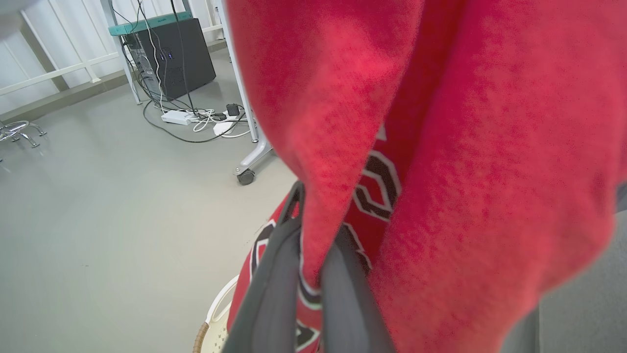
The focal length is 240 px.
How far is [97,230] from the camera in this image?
791 mm

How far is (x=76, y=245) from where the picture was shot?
0.74 meters

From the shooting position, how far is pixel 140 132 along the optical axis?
1345mm

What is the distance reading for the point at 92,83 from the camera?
76.10 inches

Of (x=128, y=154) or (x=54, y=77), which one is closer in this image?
(x=128, y=154)

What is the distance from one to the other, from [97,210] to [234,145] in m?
0.59

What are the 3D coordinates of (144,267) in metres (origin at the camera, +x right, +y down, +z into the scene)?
(-0.474, 0.267, 0.663)

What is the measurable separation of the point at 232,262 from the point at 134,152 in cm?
91.8

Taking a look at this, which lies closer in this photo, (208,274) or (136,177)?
(208,274)

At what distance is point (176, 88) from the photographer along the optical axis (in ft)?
5.42

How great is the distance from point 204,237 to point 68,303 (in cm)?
37.8

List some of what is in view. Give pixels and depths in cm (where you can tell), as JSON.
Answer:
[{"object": "dark cabinet", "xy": [181, 59], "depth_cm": 162.4}, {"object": "jersey", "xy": [465, 172]}, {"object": "power strip", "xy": [176, 116], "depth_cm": 139.3}]

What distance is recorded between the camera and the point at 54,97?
1.68 m

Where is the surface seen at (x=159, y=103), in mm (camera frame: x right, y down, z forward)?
(-1022, -473, 1588)

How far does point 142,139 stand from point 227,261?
101.1 centimetres

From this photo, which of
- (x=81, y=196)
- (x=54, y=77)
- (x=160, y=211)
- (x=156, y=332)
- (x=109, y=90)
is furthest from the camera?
(x=109, y=90)

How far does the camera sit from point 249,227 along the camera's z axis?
2.447 feet

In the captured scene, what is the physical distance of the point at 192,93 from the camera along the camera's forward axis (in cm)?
180.1
